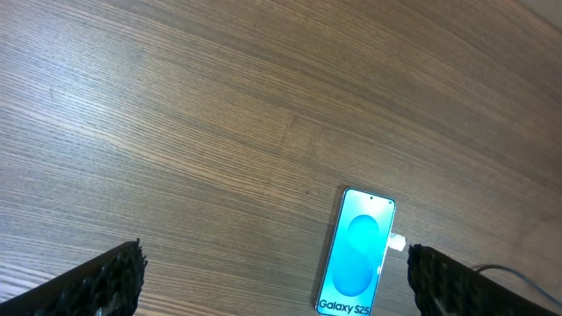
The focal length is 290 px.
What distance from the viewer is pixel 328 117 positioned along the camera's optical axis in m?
0.332

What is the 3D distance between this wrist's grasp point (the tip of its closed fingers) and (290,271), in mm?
237

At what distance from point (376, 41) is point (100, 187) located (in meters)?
0.346

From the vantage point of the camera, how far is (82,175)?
0.862 feet

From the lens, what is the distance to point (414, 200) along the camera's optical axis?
360 millimetres

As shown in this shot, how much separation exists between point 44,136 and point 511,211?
573mm

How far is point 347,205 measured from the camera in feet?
1.071

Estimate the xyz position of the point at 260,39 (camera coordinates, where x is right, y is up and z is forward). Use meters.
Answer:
(-0.023, 0.132, 0.313)

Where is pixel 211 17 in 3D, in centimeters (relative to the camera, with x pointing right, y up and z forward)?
(-7.4, 15.0, 29.9)

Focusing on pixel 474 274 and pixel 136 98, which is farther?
pixel 136 98

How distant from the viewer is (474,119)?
1.278ft

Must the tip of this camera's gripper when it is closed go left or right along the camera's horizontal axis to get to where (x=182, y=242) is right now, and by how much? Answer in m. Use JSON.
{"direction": "left", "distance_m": 0.099}

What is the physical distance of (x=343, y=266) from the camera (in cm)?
32.3

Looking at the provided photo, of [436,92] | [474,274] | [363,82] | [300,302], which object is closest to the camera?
[474,274]

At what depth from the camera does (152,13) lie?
0.931 feet

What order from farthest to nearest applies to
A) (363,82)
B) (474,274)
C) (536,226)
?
(536,226), (363,82), (474,274)

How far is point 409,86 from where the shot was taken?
1.189 feet

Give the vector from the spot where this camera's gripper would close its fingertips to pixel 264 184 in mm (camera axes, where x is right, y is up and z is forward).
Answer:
(-17, 6, 214)

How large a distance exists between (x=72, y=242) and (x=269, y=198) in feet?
0.620

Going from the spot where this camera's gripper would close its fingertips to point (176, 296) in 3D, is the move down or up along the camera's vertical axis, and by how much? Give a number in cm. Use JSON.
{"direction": "down", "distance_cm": 10.3}

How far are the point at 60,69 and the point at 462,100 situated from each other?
1.536ft

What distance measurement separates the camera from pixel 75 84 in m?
0.264

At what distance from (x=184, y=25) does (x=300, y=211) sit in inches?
9.15

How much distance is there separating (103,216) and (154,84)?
136mm

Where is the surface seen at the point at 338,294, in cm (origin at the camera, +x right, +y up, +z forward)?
(6.5, -15.4, 32.1)

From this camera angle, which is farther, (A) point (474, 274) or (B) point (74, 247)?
(B) point (74, 247)
